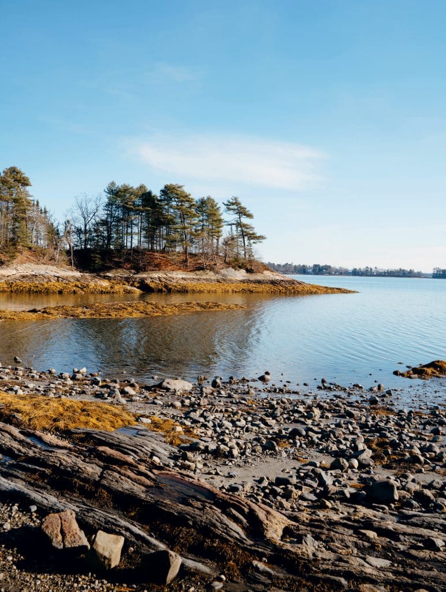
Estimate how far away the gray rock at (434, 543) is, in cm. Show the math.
Edges: (423, 542), (445, 546)
True size ≈ 40.3 cm
Size in the image = √((445 − 423)² + (546 − 542)²) = 22 px
Focal length ≈ 380 px
Distance = focal length × true size / size in the image = 380 × 40.3 / 22 = 696.1 cm
